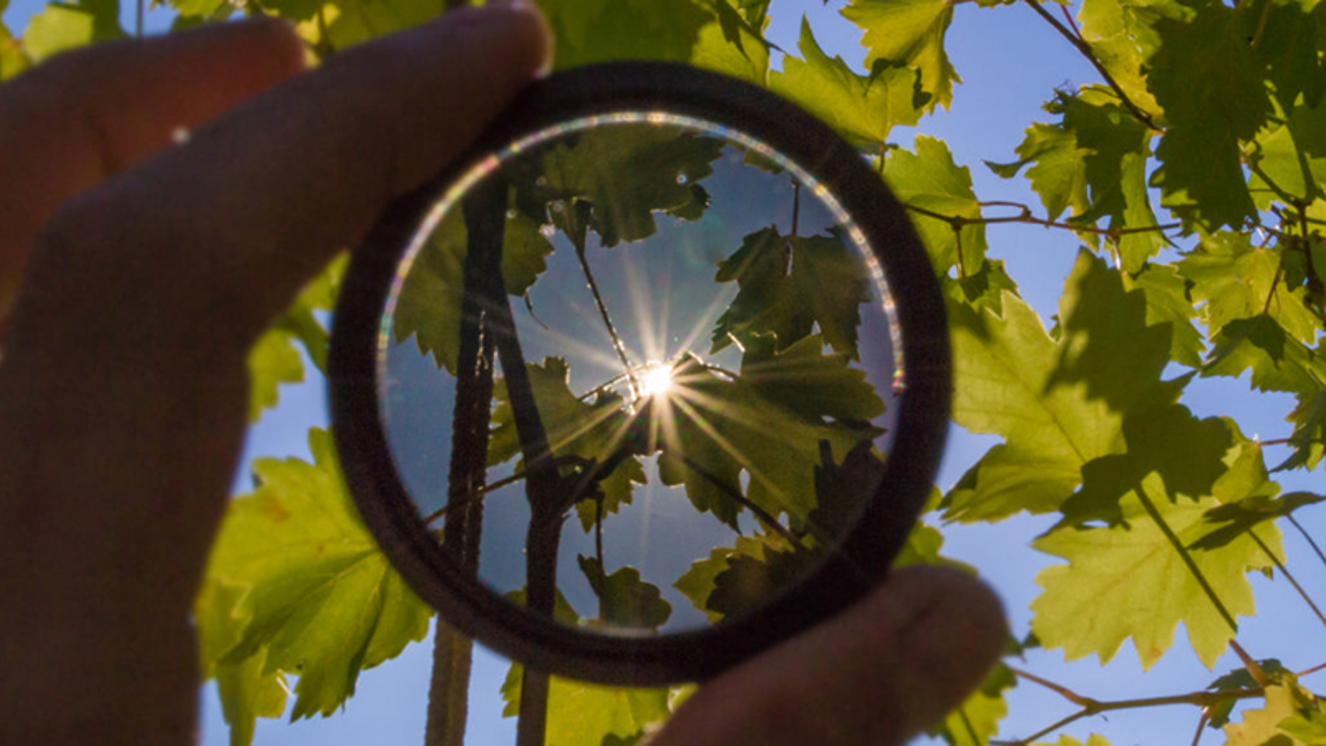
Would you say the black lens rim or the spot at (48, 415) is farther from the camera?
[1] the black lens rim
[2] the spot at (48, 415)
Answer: [1] the black lens rim
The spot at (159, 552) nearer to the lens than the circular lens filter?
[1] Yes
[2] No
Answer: [1] Yes
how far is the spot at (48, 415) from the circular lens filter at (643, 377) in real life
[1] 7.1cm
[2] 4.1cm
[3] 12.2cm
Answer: [1] 7.1cm
